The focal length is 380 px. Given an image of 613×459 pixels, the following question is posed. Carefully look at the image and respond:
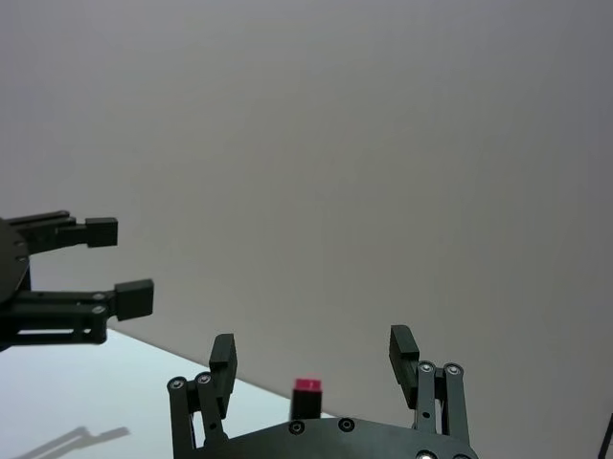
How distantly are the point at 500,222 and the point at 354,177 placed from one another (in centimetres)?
12.6

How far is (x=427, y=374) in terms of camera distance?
0.459 ft

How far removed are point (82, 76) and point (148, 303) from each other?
375mm

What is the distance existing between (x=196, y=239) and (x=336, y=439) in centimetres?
34.6

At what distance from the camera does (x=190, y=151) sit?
0.402 m

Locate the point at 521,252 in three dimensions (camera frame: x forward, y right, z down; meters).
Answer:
(0.299, 0.174, 0.019)

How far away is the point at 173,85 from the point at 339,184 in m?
0.208

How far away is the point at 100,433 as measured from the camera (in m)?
0.318

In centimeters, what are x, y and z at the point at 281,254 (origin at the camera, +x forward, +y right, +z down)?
(38.2, -2.3, 2.5)

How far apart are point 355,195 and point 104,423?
0.300m

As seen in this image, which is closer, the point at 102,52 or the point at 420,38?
the point at 420,38

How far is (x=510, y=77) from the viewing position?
281 mm

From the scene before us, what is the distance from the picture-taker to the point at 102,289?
1.578 feet

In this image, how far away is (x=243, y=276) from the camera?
402 mm

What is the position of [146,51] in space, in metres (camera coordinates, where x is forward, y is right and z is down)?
(0.402, -0.169, -0.193)

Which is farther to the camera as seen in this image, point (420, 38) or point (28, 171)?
point (28, 171)

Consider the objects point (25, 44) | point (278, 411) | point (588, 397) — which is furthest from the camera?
point (25, 44)

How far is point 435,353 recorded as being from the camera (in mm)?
339

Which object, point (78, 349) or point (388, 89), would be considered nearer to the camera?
point (388, 89)

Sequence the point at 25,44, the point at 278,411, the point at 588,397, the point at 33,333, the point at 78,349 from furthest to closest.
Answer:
the point at 25,44 > the point at 78,349 > the point at 278,411 > the point at 588,397 > the point at 33,333

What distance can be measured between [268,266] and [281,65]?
0.195 meters

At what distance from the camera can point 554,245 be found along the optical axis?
0.951 feet

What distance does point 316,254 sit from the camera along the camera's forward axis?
367mm
